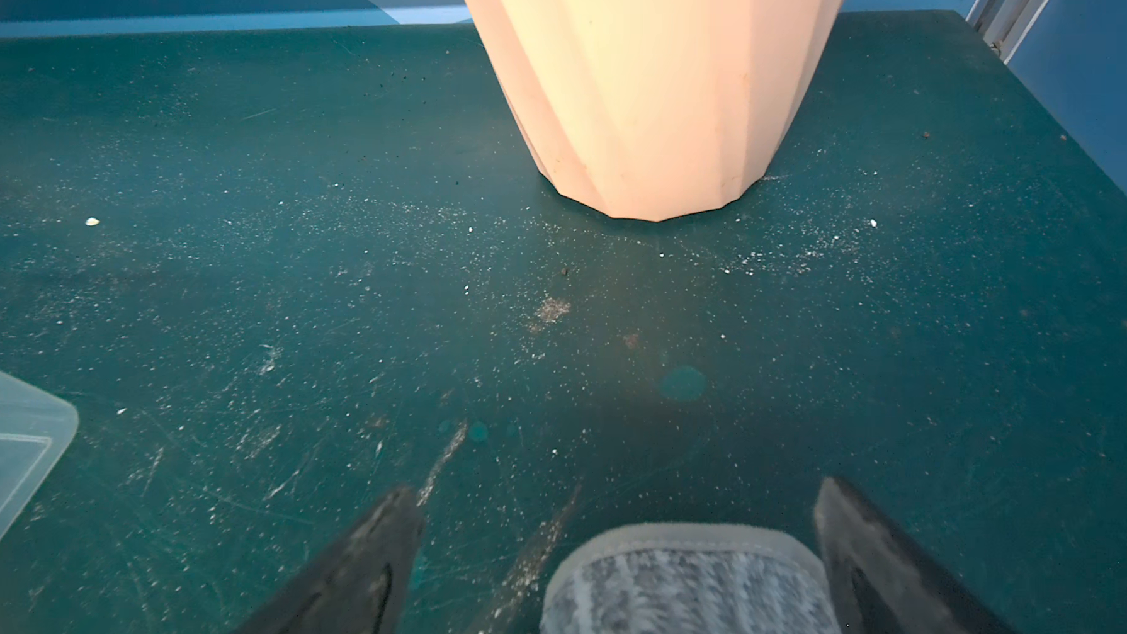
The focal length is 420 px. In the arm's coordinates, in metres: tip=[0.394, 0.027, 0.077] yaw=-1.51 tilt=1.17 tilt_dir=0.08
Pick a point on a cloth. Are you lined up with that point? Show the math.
Cloth: pixel (684, 601)
Spot straight below the gripper: (627, 545)
Offset right in the image ≈ 0.015 m
Offset up in the image ≈ -0.012 m
Image right, in the arm's axes = (cos(yaw), sin(yaw)) = (cos(-1.51), sin(-1.51)) = (0.061, -0.998)
Image up, in the arm's axes = (-sin(yaw), cos(yaw)) = (0.998, 0.061)
Move = offset right · image right + offset up · image up = 0.015 · (0.061, -0.998) + (-0.012) · (0.998, 0.061) = (-0.011, -0.016) m
New position = tip + move = (0.394, 0.027) + (-0.011, -0.016) = (0.383, 0.011) m
Distance to move = √((-0.011)² + (-0.016)²) = 0.019 m
Lined up (within 0.02 m)? 0.019 < 0.02, so yes
